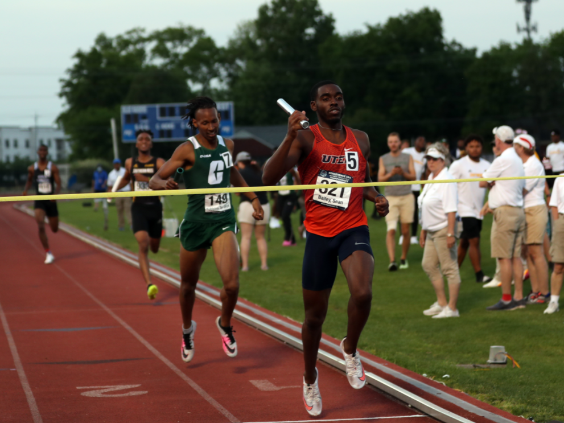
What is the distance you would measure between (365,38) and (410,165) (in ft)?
225

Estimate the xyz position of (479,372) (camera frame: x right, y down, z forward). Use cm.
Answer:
(160, 130, 614)

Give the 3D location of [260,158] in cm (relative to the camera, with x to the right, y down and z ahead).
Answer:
(-221, -541, 7771)

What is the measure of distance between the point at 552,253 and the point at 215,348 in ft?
12.9

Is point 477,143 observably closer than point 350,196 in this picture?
No

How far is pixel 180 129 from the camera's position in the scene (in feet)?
149

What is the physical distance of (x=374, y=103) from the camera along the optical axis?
251 feet

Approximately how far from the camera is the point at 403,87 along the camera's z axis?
76210 mm

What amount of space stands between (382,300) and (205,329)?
2.63 m

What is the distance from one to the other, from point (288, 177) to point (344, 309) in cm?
680

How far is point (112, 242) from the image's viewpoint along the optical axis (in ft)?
61.2

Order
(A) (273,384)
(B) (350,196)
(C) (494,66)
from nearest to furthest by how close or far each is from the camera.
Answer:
(B) (350,196) → (A) (273,384) → (C) (494,66)

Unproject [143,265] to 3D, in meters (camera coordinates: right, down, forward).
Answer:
(-1.83, 0.71, 10.08)

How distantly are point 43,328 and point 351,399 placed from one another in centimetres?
452

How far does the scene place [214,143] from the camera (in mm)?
6685

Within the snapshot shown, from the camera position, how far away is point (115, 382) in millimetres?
6184

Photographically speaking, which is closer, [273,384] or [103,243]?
[273,384]

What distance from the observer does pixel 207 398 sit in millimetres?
5657

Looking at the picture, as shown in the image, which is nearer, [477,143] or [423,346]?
[423,346]

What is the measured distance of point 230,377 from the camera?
6.30 metres

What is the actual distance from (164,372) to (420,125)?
7140 cm

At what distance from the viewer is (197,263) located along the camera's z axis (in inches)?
262

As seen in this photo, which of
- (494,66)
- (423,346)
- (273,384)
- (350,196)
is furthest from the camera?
(494,66)
